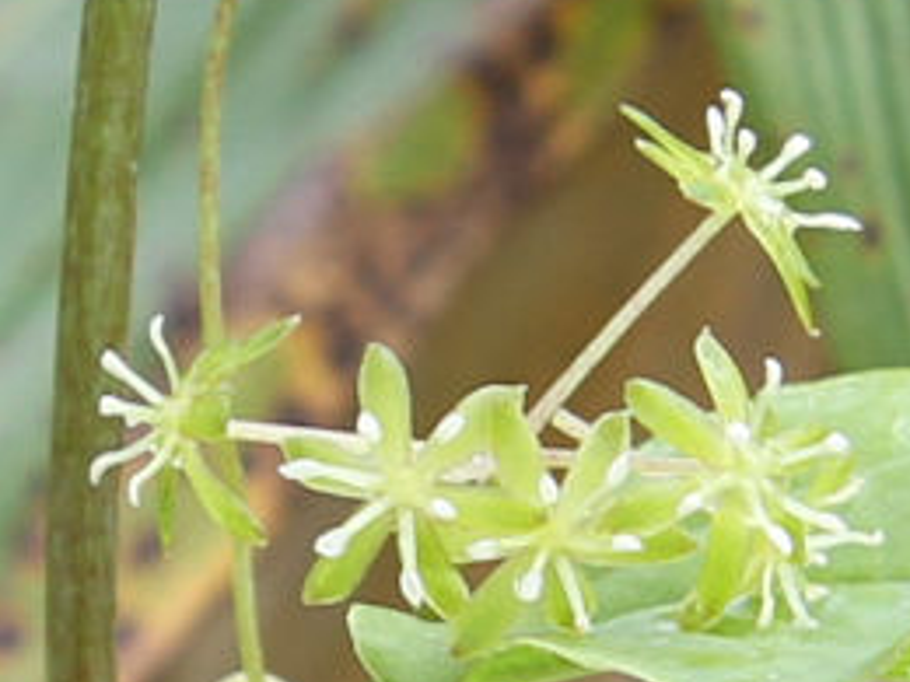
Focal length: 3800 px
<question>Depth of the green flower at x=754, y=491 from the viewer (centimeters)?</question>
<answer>14.1 centimeters</answer>
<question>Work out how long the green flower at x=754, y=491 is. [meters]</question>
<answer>0.011 meters</answer>
